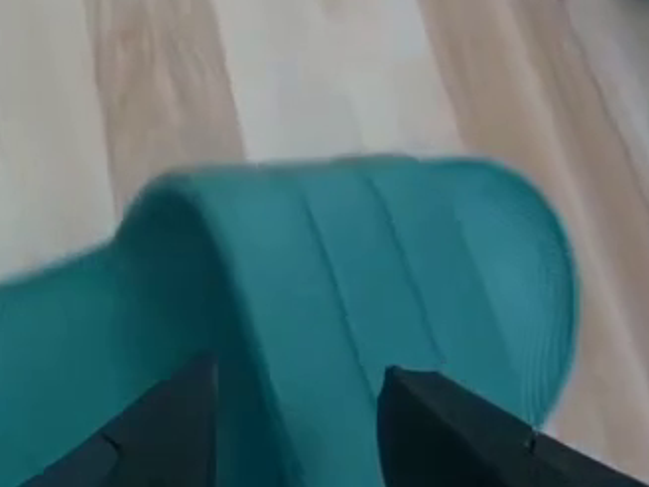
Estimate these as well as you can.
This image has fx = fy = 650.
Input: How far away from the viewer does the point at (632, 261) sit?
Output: 0.265 m
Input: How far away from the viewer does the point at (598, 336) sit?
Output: 0.246 m
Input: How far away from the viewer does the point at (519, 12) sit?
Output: 0.295 m
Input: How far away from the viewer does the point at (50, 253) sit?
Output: 0.182 m
